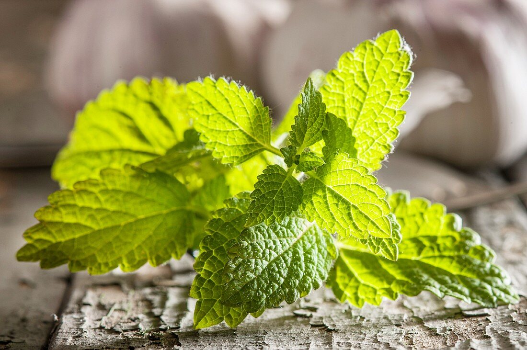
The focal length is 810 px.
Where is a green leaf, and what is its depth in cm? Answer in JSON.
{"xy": [422, 262], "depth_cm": 17.4}
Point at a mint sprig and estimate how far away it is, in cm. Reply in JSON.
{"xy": [260, 192], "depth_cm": 15.8}
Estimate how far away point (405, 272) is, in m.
0.172
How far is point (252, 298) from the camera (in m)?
0.153
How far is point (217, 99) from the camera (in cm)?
16.6
